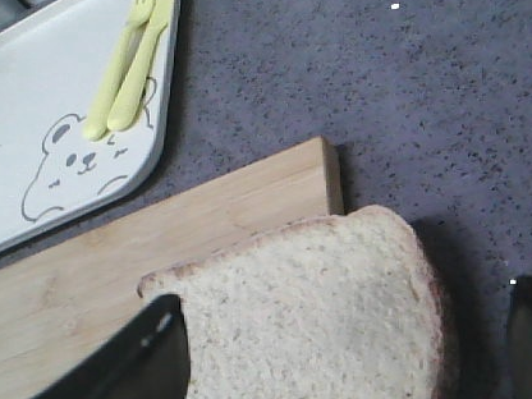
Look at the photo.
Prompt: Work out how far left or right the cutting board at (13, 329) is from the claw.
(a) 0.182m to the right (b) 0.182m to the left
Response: (b)

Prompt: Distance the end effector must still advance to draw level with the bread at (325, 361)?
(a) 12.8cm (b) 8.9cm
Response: (b)

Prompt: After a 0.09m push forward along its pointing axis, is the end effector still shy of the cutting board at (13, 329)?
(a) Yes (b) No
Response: (a)

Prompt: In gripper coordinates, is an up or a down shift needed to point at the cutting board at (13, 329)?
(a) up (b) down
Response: (b)

